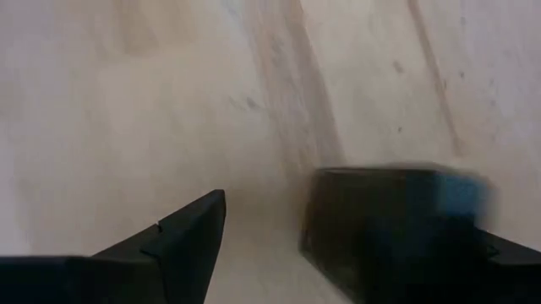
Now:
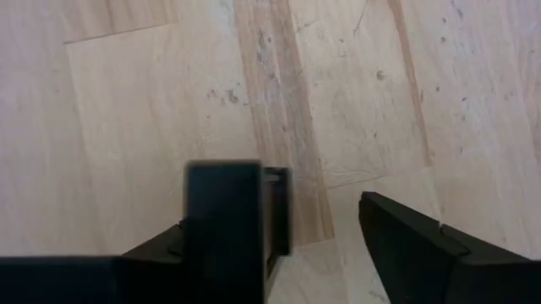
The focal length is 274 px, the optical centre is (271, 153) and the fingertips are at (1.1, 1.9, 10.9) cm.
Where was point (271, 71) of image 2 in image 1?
[287, 74]
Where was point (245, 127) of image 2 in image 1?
[265, 131]
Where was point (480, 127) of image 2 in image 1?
[512, 109]
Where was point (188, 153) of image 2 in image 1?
[211, 160]
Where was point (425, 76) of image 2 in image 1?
[447, 63]
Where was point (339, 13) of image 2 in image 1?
[351, 9]
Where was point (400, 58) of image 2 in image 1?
[418, 49]
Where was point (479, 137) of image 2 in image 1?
[512, 121]
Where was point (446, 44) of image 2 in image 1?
[467, 26]
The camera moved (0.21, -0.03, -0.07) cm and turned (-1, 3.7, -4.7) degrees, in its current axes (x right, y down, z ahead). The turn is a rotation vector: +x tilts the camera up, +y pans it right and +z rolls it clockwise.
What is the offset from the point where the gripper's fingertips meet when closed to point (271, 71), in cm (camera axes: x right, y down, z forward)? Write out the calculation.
In image 1: (287, 74)
Lens distortion: small
With the camera's turn undone = (287, 74) rotated by (1, -3.7, 4.7) degrees = (276, 70)
Parallax in x = 276 - 271 = 5 px, too small to triangulate
Estimated depth ≈ 11.6 cm
Right of the camera = (x - centre x) × depth / focal length = (271 - 271) × 11.6 / 274 = 0.0 cm
Down from the camera = (y - centre y) × depth / focal length = (71 - 153) × 11.6 / 274 = -3.5 cm
Offset = (right, down, depth) - fingertips = (0.0, -3.5, 11.6) - (1.1, 1.9, 10.9) = (-1.1, -5.4, 0.7) cm
Between the fingers? no
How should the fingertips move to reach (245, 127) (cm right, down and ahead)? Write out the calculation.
In image 1: (265, 131)
Lens distortion: small
With the camera's turn undone = (265, 131) rotated by (1, -3.7, 4.7) degrees = (249, 125)
Parallax in x = 249 - 245 = 4 px, too small to triangulate
Estimated depth ≈ 11.6 cm
Right of the camera = (x - centre x) × depth / focal length = (245 - 271) × 11.6 / 274 = -1.1 cm
Down from the camera = (y - centre y) × depth / focal length = (127 - 153) × 11.6 / 274 = -1.1 cm
Offset = (right, down, depth) - fingertips = (-1.1, -1.1, 11.6) - (1.1, 1.9, 10.9) = (-2.2, -3.0, 0.7) cm
Between the fingers? no
